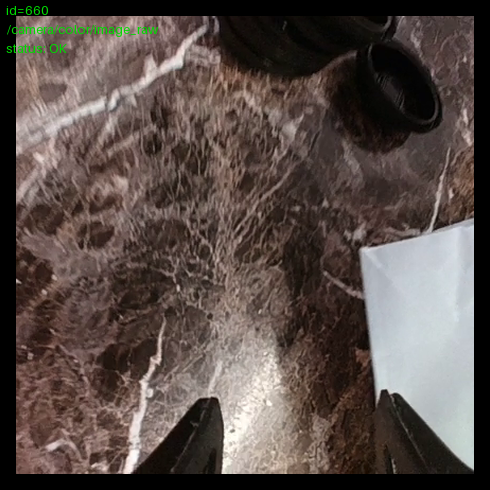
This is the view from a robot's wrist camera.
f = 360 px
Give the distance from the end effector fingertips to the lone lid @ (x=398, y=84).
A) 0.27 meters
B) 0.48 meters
A) 0.27 meters
